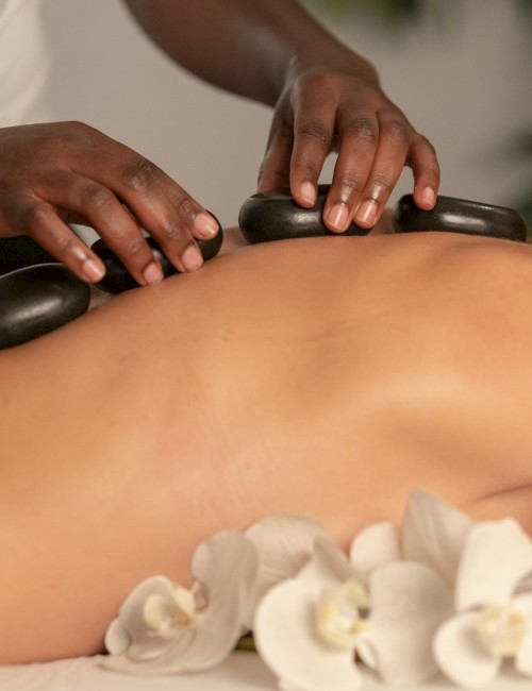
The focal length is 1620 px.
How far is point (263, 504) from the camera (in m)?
0.757
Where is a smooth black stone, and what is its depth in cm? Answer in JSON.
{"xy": [125, 276], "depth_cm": 86.0}
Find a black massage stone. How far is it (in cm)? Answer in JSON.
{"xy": [460, 218], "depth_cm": 91.6}
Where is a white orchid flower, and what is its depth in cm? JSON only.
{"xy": [351, 623], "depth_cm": 69.0}
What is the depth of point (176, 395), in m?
0.771
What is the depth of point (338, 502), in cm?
76.4
